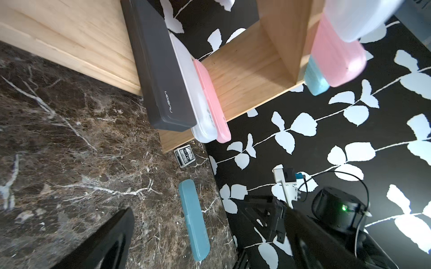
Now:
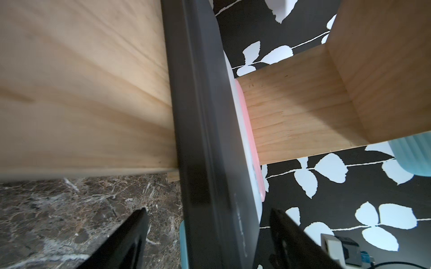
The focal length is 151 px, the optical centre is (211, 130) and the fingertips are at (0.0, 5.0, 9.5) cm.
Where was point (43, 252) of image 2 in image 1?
[82, 182]
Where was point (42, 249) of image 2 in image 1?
[81, 180]
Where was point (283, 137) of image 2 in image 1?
[239, 96]
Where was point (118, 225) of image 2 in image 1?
[128, 176]
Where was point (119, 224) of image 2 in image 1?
[128, 175]
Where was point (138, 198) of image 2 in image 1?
[140, 161]
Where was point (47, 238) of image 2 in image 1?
[83, 175]
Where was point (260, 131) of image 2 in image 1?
[224, 95]
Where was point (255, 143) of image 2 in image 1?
[221, 105]
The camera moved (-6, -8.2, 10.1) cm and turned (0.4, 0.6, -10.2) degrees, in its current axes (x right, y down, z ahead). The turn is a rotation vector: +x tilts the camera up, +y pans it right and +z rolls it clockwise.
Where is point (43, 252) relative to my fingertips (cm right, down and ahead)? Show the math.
Match in image 1: (82, 182)
Lens distortion: small
Corrected for the turn = (82, 182) rotated by (-0.4, -0.6, 10.2) degrees = (72, 160)
Disparity in y = 160 − 252 = -92 px
Pixels from centre = 160 − 130 = 30 px
Depth = (focal length × move down − pixels from centre × move ahead) ÷ disparity = (151 × (-8.2) − 30 × 10.1) ÷ (-92) = (-1238.2 − 303) ÷ (-92) = -1541.2 ÷ (-92) = 16.8 cm
Right of the camera ≈ -18.7 cm
Down from the camera ≈ 12.8 cm
From the fingertips = (right, down, depth) − fingertips = (-18.7, 12.8, 16.8) − (0.0, 5.0, 9.5) = (-18.7, 7.8, 7.3) cm
If I closed now, would that point be between the fingertips? no
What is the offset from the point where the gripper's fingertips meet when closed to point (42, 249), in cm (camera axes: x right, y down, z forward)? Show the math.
Match in image 1: (81, 180)
Lens distortion: small
Corrected for the turn = (81, 180) rotated by (-0.4, -0.6, 10.2) degrees = (71, 157)
Disparity in y = 157 − 249 = -92 px
Pixels from centre = 157 − 130 = 27 px
Depth = (focal length × move down − pixels from centre × move ahead) ÷ disparity = (151 × (-8.2) − 27 × 10.1) ÷ (-92) = (-1238.2 − 272.7) ÷ (-92) = -1510.9 ÷ (-92) = 16.4 cm
Right of the camera ≈ -18.4 cm
Down from the camera ≈ 12.2 cm
From the fingertips = (right, down, depth) − fingertips = (-18.4, 12.2, 16.4) − (0.0, 5.0, 9.5) = (-18.4, 7.2, 6.9) cm
If I closed now, would that point be between the fingertips? no
